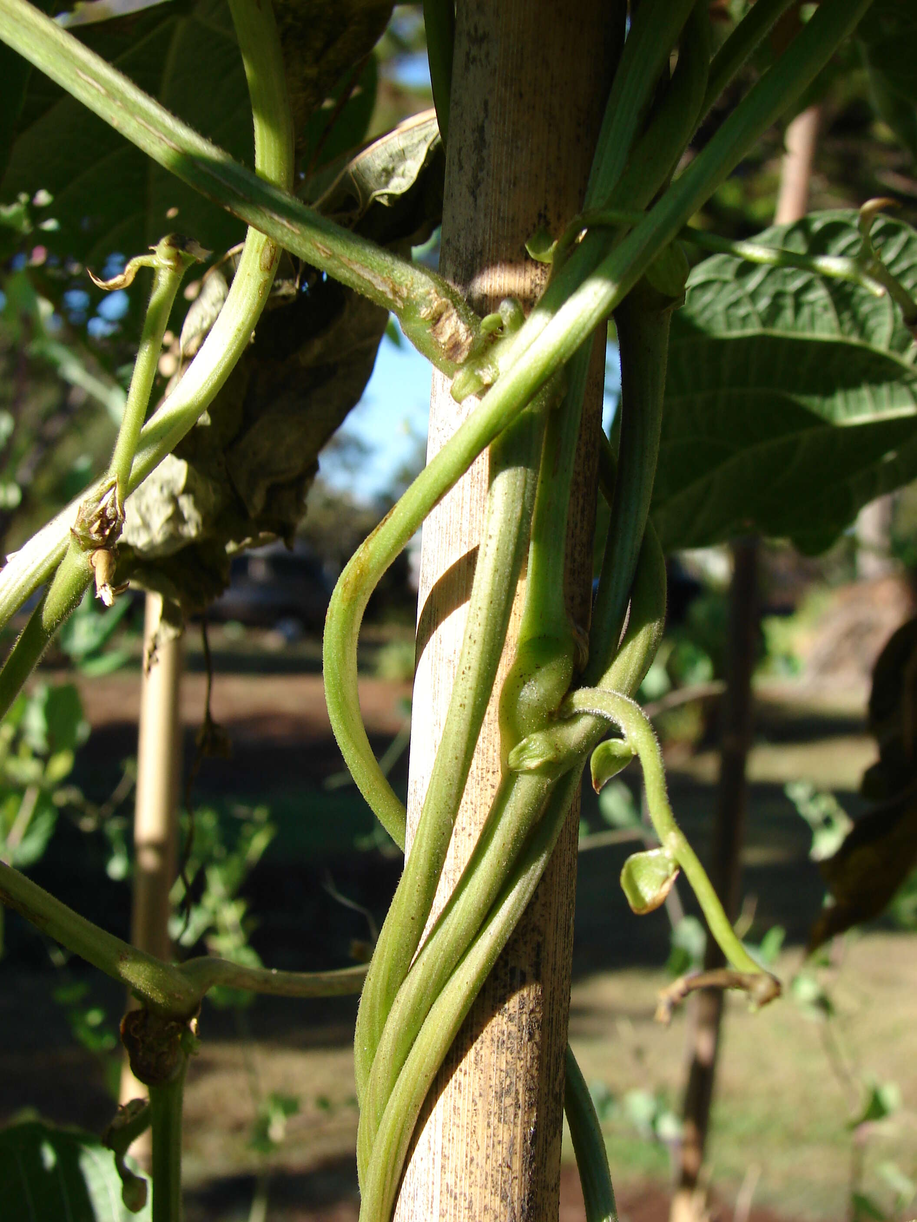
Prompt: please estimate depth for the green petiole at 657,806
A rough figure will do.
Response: About 20 cm.

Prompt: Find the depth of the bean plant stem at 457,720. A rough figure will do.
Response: About 22 cm.

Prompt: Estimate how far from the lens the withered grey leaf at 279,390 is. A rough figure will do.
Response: About 28 cm.

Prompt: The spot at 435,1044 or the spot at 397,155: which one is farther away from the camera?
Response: The spot at 397,155.

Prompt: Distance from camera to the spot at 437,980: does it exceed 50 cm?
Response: No.

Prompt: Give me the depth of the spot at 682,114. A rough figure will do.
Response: About 23 cm.

